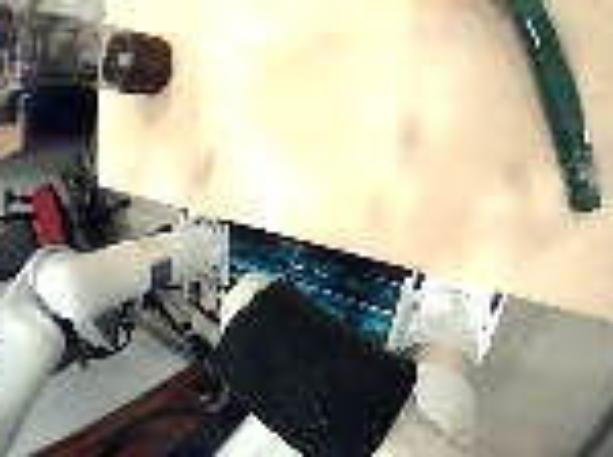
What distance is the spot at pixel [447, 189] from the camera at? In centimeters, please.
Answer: approximately 34.2cm
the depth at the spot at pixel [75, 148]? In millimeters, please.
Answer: approximately 1990mm
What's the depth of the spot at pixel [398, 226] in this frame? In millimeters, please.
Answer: approximately 378mm
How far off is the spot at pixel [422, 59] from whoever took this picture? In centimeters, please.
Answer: approximately 32.3cm
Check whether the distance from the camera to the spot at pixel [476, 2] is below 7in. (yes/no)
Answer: no
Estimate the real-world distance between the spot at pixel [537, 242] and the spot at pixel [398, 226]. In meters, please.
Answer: approximately 0.163m
